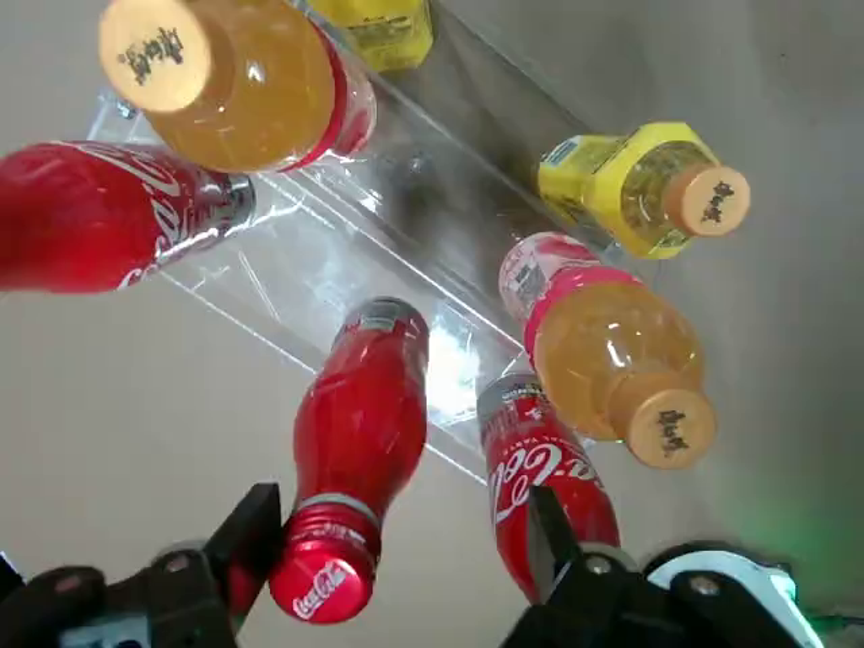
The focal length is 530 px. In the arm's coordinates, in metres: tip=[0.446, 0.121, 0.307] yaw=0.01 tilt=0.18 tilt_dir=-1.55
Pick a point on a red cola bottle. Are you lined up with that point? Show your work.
Red cola bottle: pixel (361, 415)
Where the gripper would land: (411, 456)
Offset right in the image ≈ -0.017 m
Offset up in the image ≈ 0.015 m
Image right, in the arm's axes = (cos(yaw), sin(yaw)) = (cos(0.01), sin(0.01)) = (1.000, 0.010)
Image up, in the arm's axes = (-sin(yaw), cos(yaw)) = (-0.010, 1.000)
Move = offset right · image right + offset up · image up = -0.017 · (1.000, 0.010) + 0.015 · (-0.010, 1.000) = (-0.017, 0.015) m
Goal = tip + move = (0.446, 0.121) + (-0.017, 0.015) = (0.429, 0.136) m
Length of the move = √((-0.017)² + 0.015²) = 0.023 m
Lined up (within 0.02 m)? 0.023 ≥ 0.02, so no
